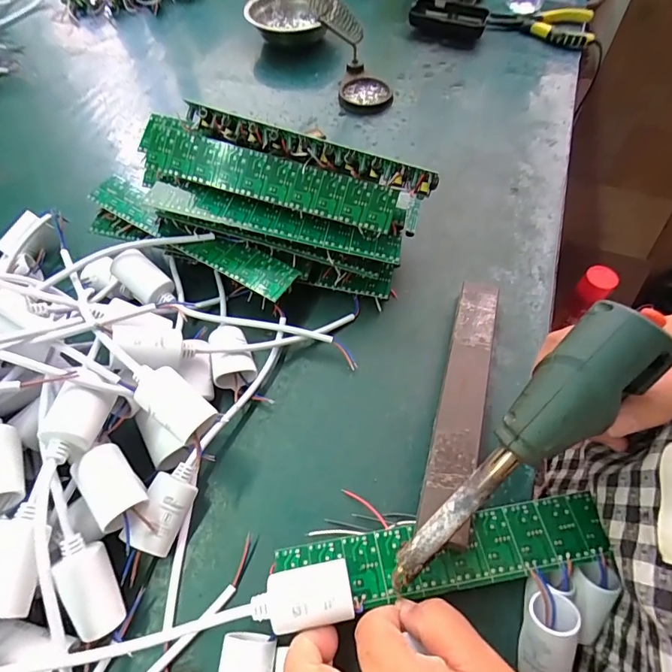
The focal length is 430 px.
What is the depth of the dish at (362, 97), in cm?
53.0
